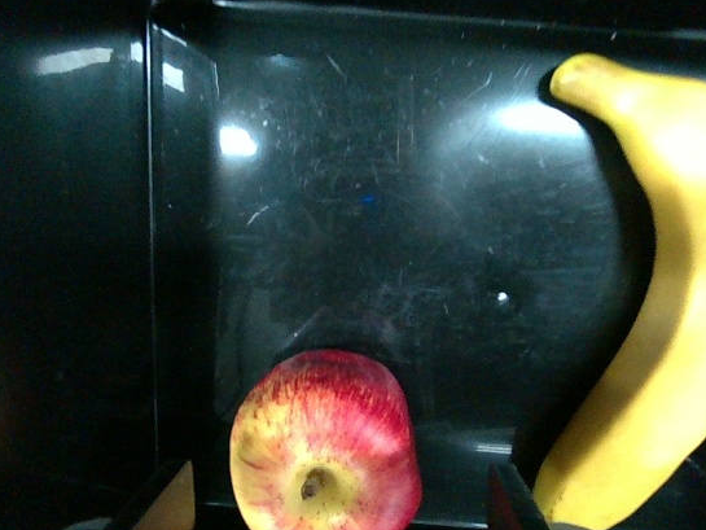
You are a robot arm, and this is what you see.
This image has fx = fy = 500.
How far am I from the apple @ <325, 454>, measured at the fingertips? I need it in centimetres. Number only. 1.4
